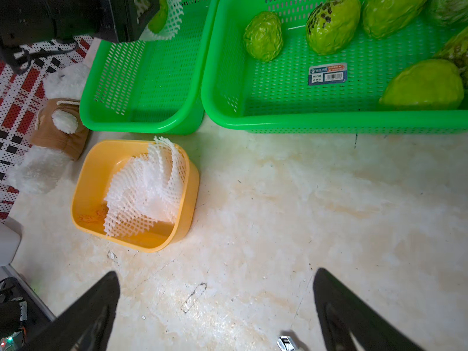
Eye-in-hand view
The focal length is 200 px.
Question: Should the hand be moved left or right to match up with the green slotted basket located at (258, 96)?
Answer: Right.

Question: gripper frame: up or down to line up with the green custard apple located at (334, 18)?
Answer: Go up.

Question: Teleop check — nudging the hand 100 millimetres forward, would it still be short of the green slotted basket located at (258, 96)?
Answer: yep

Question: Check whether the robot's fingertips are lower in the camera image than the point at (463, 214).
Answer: Yep.

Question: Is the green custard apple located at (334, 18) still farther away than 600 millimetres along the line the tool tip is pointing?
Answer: nope

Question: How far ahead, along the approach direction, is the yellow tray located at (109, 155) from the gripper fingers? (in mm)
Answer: 325 millimetres from the fingertips.

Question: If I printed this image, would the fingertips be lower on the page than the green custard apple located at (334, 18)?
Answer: Yep.

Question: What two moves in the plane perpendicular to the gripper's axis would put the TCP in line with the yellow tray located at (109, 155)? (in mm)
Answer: Move the gripper 221 millimetres left and 68 millimetres down.

